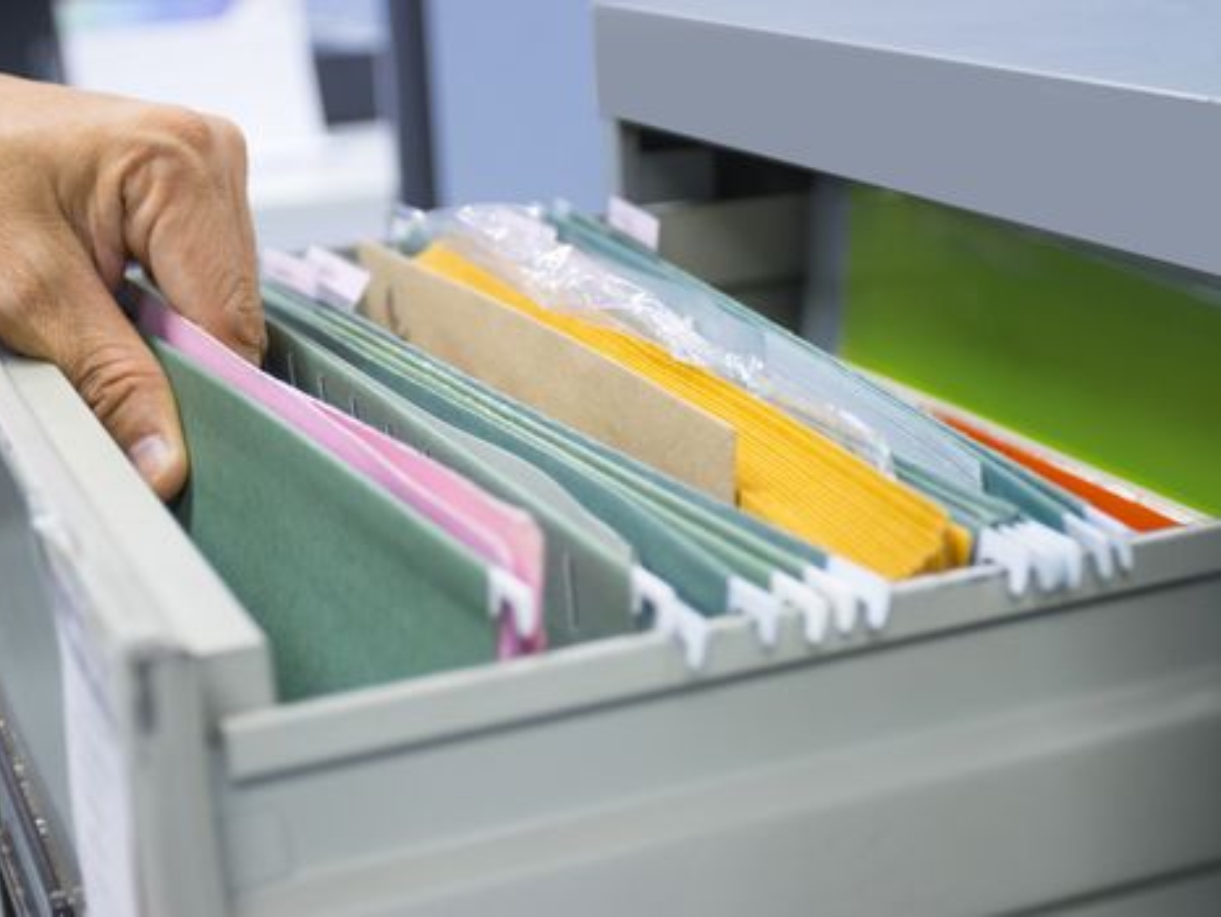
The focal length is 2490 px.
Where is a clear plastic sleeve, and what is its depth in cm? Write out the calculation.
Pixel: (617, 305)
Endpoints: (396, 210), (889, 451)
Size in pixels = sqrt((889 - 396)**2 + (451 - 210)**2) = 549 px
Actual size ~ 30.8 cm
Distance from the camera = focal length * actual size / size in pixels = 2490 * 30.8 / 549 = 139.7 cm
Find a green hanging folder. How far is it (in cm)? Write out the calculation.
Pixel: (582, 470)
Endpoints: (268, 292), (876, 617)
Size in pixels = sqrt((876 - 268)**2 + (617 - 292)**2) = 689 px
Actual size ~ 29.3 cm
Distance from the camera = focal length * actual size / size in pixels = 2490 * 29.3 / 689 = 105.9 cm
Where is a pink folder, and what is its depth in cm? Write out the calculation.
Pixel: (383, 470)
Endpoints: (142, 292), (541, 585)
Size in pixels = sqrt((541 - 142)**2 + (585 - 292)**2) = 495 px
Actual size ~ 20.2 cm
Distance from the camera = focal length * actual size / size in pixels = 2490 * 20.2 / 495 = 101.6 cm
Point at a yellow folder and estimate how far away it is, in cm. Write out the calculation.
Pixel: (769, 449)
Endpoints: (433, 244), (957, 564)
Size in pixels = sqrt((957 - 433)**2 + (564 - 244)**2) = 614 px
Actual size ~ 26.6 cm
Distance from the camera = focal length * actual size / size in pixels = 2490 * 26.6 / 614 = 107.9 cm
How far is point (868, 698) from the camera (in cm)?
97.3
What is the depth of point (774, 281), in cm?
166.3
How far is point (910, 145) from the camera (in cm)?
119.0
